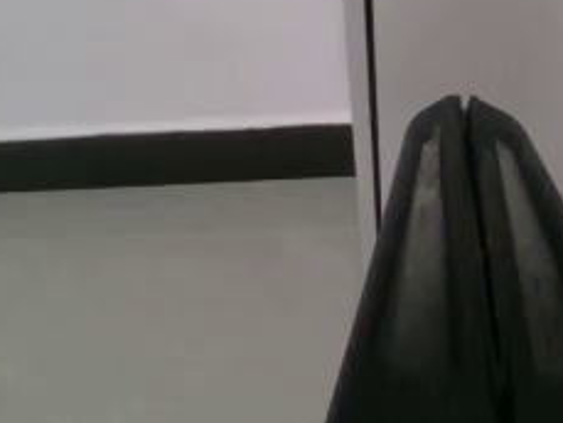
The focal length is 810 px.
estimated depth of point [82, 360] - 61.9 centimetres
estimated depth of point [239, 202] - 67.4 centimetres
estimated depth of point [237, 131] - 64.4 centimetres
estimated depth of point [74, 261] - 66.4 centimetres
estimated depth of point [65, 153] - 66.7 centimetres
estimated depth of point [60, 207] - 69.5 centimetres
